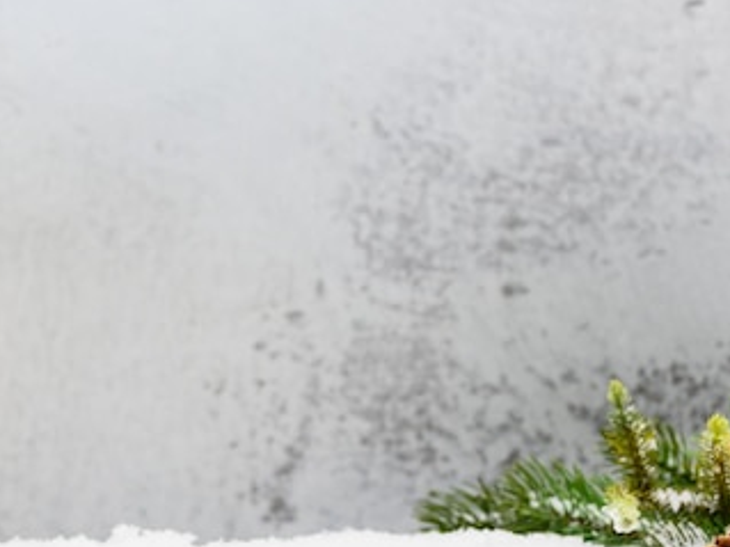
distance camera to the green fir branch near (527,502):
1028 millimeters.
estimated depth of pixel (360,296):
1183 millimeters.
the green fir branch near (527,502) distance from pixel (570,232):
240 millimeters.
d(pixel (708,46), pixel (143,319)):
428 millimeters.
